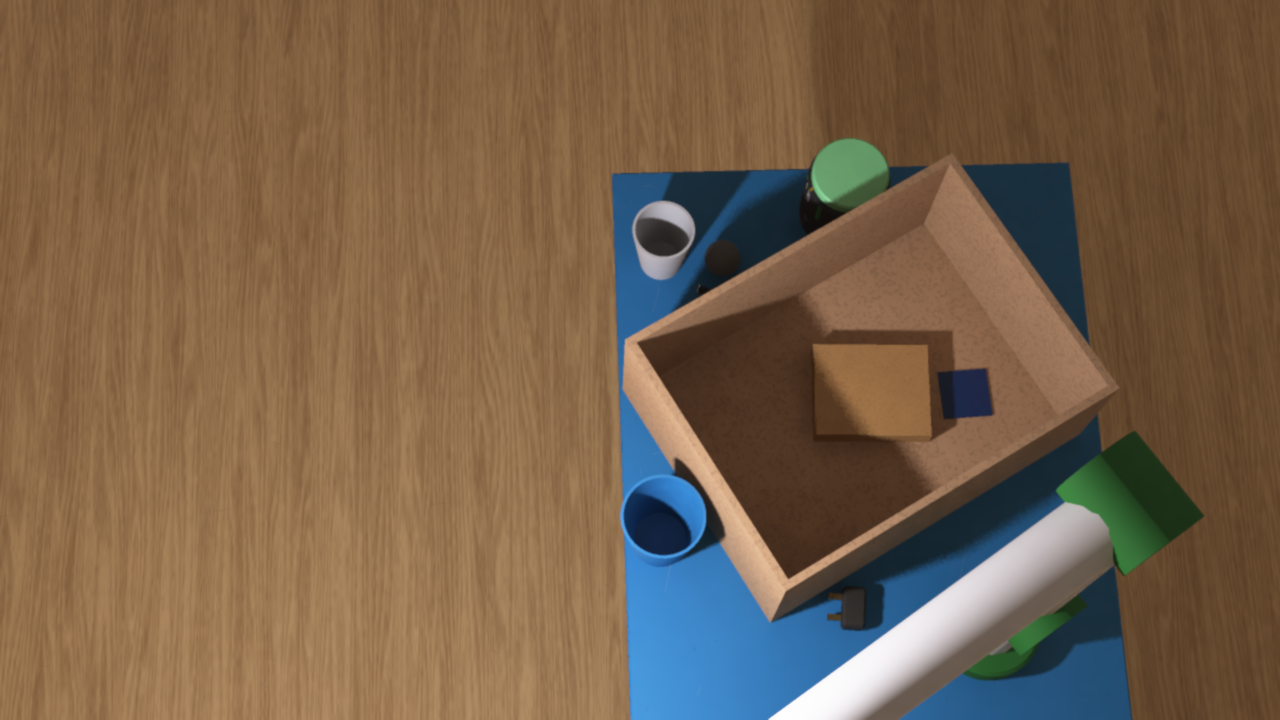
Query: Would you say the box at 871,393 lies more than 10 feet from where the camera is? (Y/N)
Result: N.
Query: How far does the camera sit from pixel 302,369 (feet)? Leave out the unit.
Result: 9.3
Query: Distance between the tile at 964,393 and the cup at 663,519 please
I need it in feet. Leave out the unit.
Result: 1.2
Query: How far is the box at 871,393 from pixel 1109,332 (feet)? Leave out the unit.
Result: 3.0
